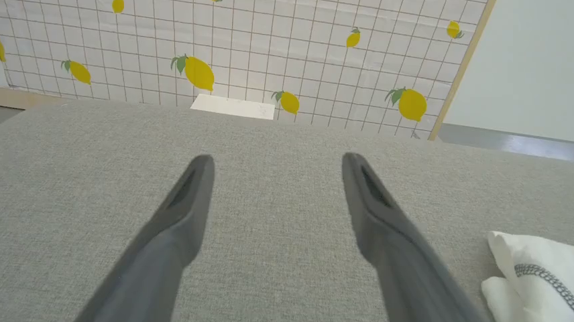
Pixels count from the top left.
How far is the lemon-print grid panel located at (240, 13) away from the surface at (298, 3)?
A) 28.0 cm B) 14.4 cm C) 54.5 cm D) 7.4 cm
B)
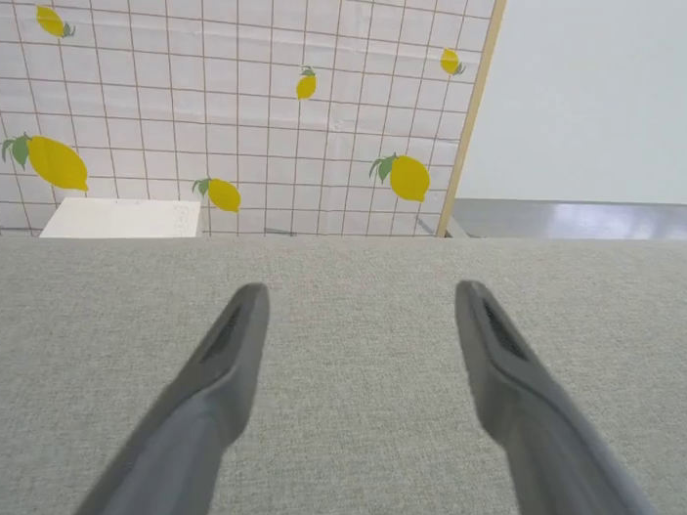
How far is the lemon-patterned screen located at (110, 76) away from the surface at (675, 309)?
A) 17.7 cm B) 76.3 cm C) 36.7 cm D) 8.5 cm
B)
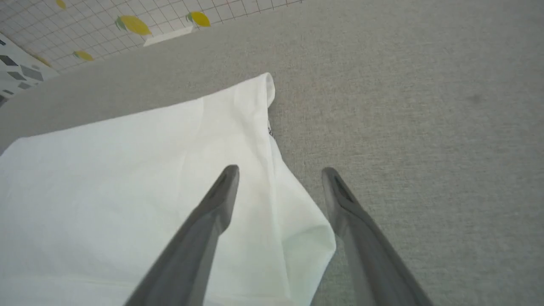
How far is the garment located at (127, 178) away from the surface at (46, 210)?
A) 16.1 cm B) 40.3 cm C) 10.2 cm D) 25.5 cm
C)
